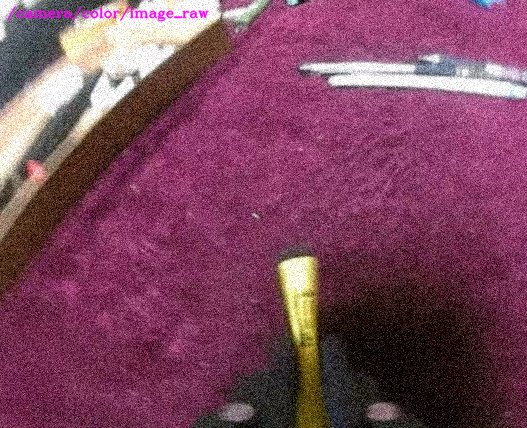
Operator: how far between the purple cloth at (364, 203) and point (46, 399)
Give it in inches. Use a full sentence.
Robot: The Euclidean distance from the purple cloth at (364, 203) to point (46, 399) measures 7.9 in.
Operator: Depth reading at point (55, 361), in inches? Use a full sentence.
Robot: Measured from the camera, point (55, 361) is 6.0 in away.
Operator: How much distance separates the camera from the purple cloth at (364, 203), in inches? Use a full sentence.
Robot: The picture puts the purple cloth at (364, 203) at a depth of 6.6 in.
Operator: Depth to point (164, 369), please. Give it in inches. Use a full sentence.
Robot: Point (164, 369) lies at roughly 5.5 in from the camera.
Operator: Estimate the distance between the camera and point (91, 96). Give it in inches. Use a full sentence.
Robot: Point (91, 96) lies at roughly 11.4 in from the camera.
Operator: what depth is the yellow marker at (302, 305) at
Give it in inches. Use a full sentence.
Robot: From the lens, the yellow marker at (302, 305) is about 5.0 in away.
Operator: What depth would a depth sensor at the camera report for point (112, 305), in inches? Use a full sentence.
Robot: From the viewpoint of this photo, point (112, 305) is 6.5 in away.
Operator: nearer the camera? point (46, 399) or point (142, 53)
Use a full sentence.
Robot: Weighing point (46, 399) against point (142, 53) for camera distance, the nearer is point (46, 399).
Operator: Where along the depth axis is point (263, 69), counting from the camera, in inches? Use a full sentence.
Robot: The distance between the camera and point (263, 69) comes out to 10.6 in.
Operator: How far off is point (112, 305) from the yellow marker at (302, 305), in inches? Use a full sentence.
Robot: The real-world distance between the yellow marker at (302, 305) and point (112, 305) is approximately 4.0 in.
